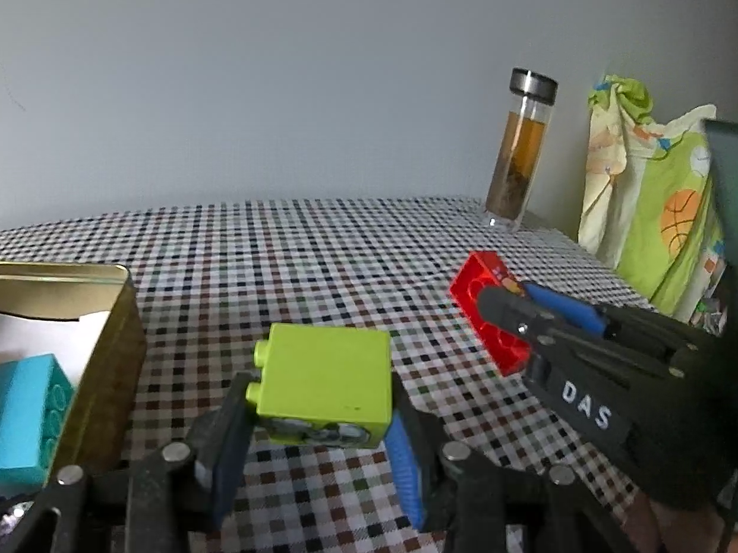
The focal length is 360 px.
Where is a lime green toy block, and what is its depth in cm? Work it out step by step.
Position in the image: (324, 389)
Endpoints: (260, 381), (391, 390)
Span in pixels = √((391 − 260)² + (390 − 381)²) = 131 px
True span ≈ 3.8 cm
Distance from the camera = focal length × true span / span in pixels = 360 × 3.8 / 131 = 10.4 cm
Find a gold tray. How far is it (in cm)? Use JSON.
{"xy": [37, 290], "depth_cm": 18.7}
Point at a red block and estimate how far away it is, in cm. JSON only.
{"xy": [482, 269], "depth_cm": 18.4}
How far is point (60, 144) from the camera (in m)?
0.306
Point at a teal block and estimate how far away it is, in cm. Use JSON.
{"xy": [30, 392], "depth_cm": 12.1}
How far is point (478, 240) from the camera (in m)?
0.399
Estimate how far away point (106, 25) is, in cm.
25.2
